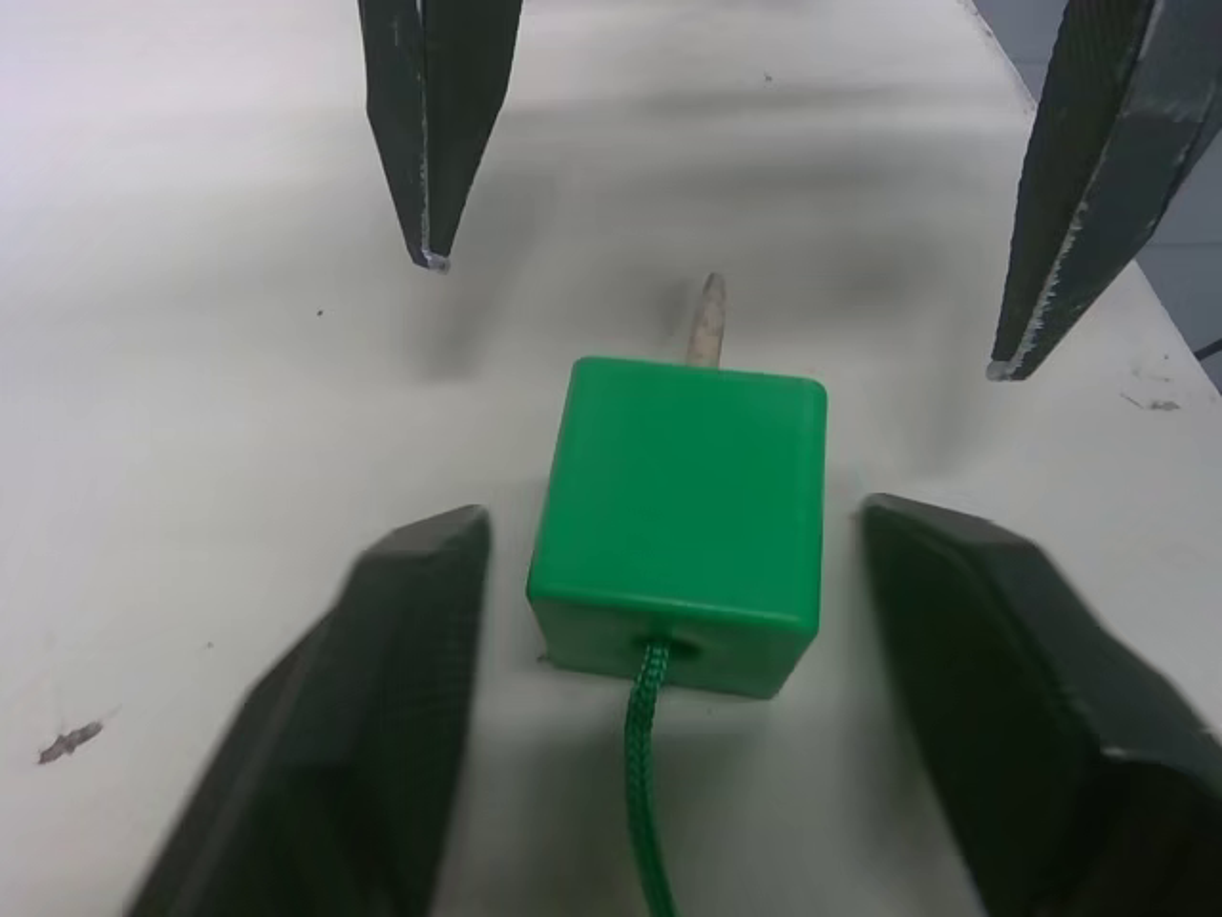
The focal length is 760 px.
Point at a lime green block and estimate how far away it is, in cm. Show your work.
Location: (680, 530)
Opposite edges: (547, 503), (819, 544)
Size in the image = √((819 - 547)² + (544 - 503)²) = 275 px
True size ≈ 2.8 cm
Depth = focal length · true size / size in the image = 760 · 2.8 / 275 = 7.7 cm
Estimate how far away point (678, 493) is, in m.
0.08
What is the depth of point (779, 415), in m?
0.08
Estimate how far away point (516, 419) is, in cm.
11.4
